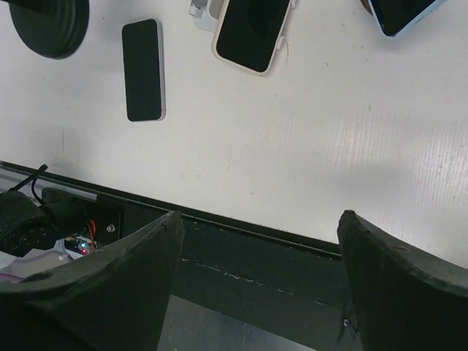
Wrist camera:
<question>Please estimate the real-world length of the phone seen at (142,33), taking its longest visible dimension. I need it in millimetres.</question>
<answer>It's about 146 millimeters long.</answer>
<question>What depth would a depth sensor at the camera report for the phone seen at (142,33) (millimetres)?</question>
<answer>It's roughly 465 millimeters from the lens.</answer>
